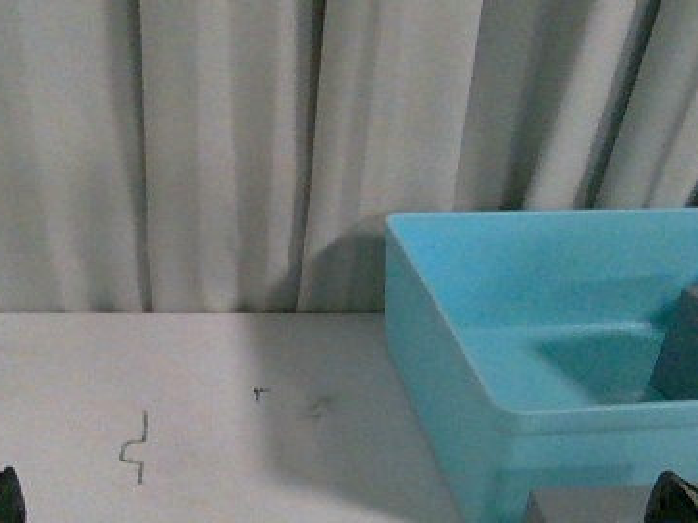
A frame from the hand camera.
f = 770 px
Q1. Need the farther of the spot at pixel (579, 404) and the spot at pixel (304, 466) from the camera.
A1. the spot at pixel (579, 404)

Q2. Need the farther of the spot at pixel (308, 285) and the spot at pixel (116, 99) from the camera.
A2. the spot at pixel (308, 285)

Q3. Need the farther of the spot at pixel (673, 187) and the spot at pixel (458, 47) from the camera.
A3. the spot at pixel (673, 187)

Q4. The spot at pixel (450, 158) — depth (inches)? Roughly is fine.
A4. about 23 inches

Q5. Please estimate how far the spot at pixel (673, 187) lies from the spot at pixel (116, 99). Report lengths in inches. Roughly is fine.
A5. about 17 inches

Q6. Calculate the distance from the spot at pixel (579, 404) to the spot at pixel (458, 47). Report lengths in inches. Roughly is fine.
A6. about 10 inches

